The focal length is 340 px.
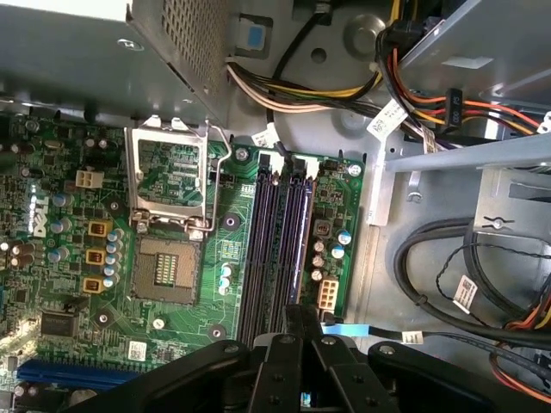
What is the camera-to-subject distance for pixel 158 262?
220 millimetres

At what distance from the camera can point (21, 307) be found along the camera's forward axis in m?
0.22

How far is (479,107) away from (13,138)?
284 mm

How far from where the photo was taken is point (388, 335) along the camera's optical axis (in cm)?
22.7

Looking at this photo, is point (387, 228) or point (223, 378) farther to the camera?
point (387, 228)

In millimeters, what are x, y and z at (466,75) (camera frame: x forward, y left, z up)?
(171, -97, 68)

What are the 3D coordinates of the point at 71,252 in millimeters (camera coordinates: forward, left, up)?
(219, 133, -28)

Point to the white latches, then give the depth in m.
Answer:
[277, 163], 0.198 m

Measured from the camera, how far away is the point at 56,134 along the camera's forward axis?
21.2 cm

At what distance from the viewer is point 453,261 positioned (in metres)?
0.24

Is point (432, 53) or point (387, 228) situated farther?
point (387, 228)

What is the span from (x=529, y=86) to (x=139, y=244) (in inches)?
9.49

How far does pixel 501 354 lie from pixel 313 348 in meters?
0.17

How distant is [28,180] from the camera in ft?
0.70

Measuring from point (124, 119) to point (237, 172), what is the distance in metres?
0.08

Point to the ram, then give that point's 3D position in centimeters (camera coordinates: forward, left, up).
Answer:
[304,241], at (19.7, -1.6, -1.8)

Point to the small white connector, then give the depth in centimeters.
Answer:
(327,295), 21.3 centimeters

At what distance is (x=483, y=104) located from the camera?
19.7 centimetres

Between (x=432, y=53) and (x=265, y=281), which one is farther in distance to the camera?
(x=265, y=281)

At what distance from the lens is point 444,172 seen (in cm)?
23.2
